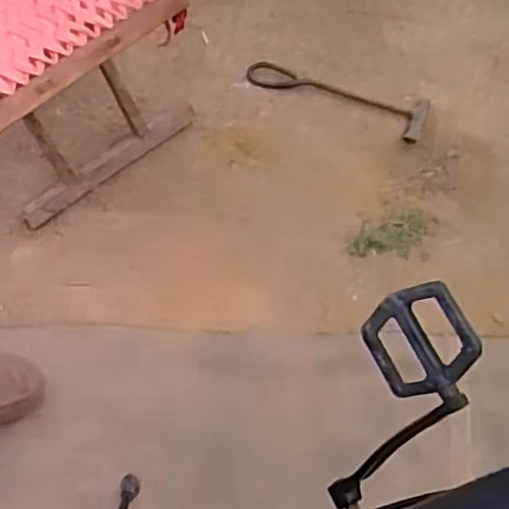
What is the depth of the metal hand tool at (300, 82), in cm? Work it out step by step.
Opposite edges: (246, 80), (425, 123)
Actual size across the view ≈ 30.1 cm
Size in pixels = √((425 − 246)² + (123 − 80)²) = 184 px
Focal length ≈ 690 px
Distance = focal length × actual size / size in pixels = 690 × 30.1 / 184 = 112.9 cm
